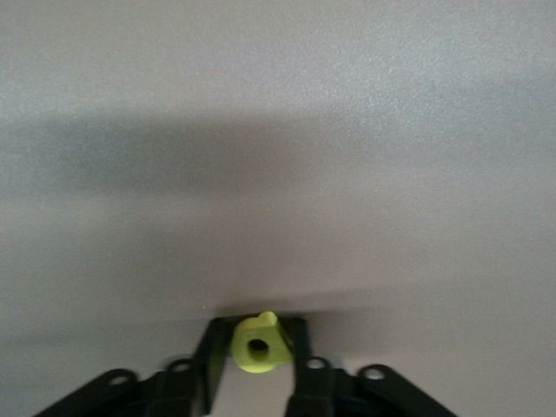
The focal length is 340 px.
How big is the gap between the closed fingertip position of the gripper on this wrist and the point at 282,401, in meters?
0.037

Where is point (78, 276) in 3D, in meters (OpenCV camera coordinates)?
(-0.091, 0.029, 0.151)

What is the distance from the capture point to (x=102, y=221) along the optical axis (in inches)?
5.69

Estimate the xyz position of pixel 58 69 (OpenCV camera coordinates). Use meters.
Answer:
(-0.086, -0.055, 0.129)

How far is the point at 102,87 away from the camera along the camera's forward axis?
0.131 metres

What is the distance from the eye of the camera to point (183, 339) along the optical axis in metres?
0.160

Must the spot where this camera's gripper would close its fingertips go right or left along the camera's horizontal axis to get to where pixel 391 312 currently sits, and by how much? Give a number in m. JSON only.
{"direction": "right", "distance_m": 0.063}

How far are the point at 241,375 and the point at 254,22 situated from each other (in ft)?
0.519

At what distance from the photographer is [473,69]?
5.17 inches

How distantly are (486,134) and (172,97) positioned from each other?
129mm

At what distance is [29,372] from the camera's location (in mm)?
163

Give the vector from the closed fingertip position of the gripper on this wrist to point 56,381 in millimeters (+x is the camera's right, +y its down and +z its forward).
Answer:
(-101, 22, 1)

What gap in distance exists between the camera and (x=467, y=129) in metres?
0.137

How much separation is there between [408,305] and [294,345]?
61 millimetres

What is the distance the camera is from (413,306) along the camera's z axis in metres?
0.158

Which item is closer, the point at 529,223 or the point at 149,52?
the point at 149,52

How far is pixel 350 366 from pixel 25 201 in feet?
0.546

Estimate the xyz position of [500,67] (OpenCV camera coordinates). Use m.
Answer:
(0.087, -0.057, 0.132)

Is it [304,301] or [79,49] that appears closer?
[79,49]

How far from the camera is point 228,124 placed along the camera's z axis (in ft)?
0.444

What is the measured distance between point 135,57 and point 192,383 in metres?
0.119

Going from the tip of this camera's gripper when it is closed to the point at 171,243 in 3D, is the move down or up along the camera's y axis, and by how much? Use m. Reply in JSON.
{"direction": "up", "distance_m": 0.048}

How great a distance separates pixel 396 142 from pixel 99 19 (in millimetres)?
124

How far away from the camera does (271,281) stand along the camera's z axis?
15.3 cm

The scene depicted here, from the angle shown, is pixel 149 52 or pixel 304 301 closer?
pixel 149 52
